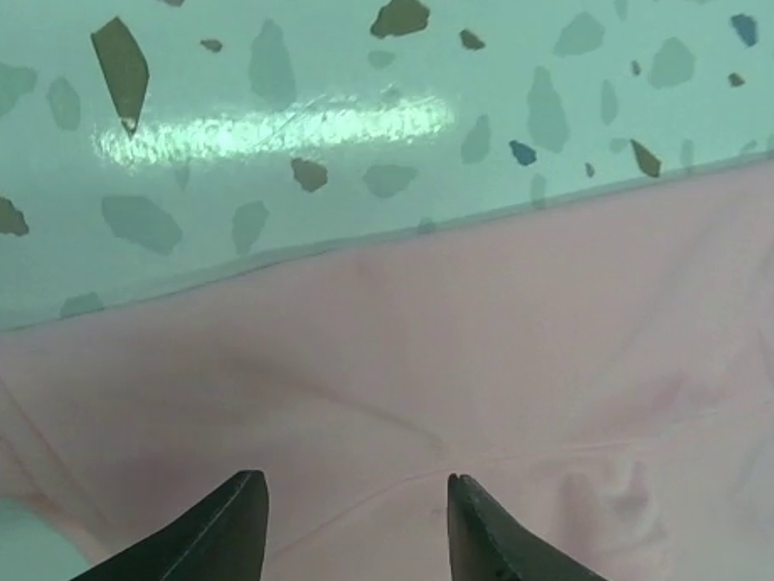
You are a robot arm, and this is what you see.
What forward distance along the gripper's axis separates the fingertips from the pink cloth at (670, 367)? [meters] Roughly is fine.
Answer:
0.10
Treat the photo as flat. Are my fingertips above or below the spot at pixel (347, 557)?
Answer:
above
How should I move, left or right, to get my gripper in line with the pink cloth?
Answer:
right
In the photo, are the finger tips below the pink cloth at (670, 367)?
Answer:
yes
